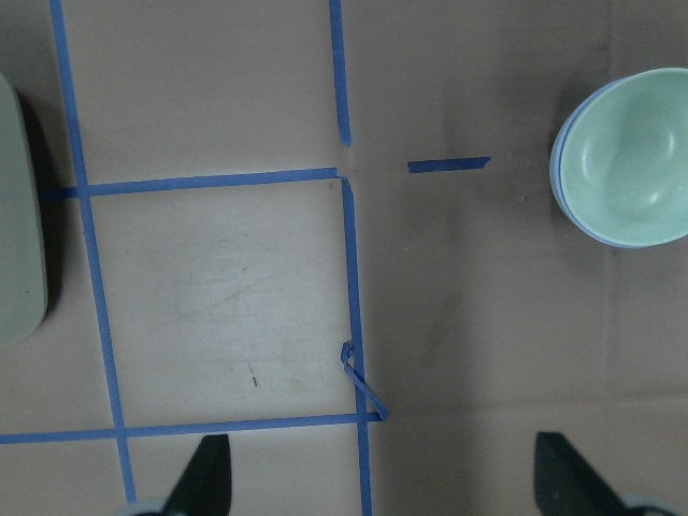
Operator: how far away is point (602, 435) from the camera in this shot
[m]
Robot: Roughly 0.490 m.
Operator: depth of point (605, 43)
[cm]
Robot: Estimated at 42.9 cm.
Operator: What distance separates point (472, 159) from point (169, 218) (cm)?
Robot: Roughly 27.8 cm in a straight line.
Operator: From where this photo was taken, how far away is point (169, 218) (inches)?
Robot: Roughly 17.8 in.
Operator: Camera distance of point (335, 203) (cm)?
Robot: I'd estimate 45.0 cm.
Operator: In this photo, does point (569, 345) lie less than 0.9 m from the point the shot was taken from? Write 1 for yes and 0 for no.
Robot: 1
